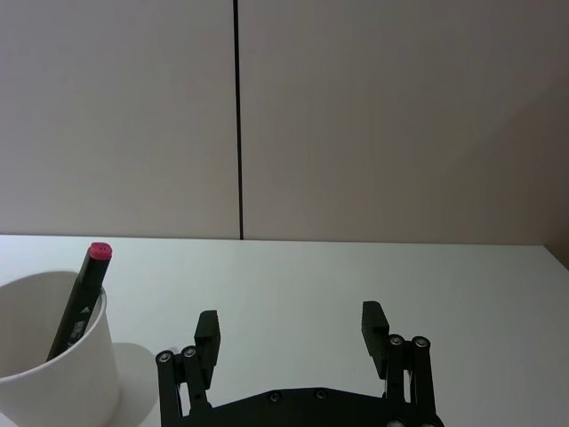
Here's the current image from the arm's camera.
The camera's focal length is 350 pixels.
Operator: What's the distance to the point at (333,258) from the camera position? Roughly is fine.
Robot: Roughly 460 millimeters.
Operator: Could you work out the distance between the point at (472,383) and the point at (451,181)? Roughly is fine.
Robot: Roughly 227 millimeters.
Operator: Please give distance of the point at (380,59) from the point at (405,159). Roughly is fine.
Robot: Around 122 millimeters, point to point.
Operator: how far apart the point at (327,29) and the point at (333,258)
Roughly is fine.
Robot: Approximately 268 millimeters.
Operator: Of the two, the point at (405,159) and the point at (327,29), which is closest to the camera?
Robot: The point at (327,29) is closest.
